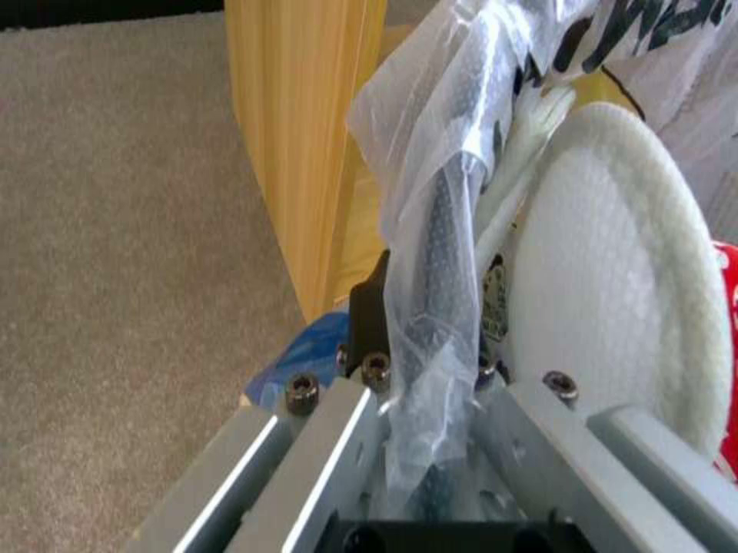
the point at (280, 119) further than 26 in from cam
no
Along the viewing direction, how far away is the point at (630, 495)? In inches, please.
2.5 in
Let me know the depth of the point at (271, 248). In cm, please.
56.1 cm
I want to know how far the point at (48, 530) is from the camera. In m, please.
0.370 m
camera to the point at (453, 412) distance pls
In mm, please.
100 mm
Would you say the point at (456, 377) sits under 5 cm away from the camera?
no
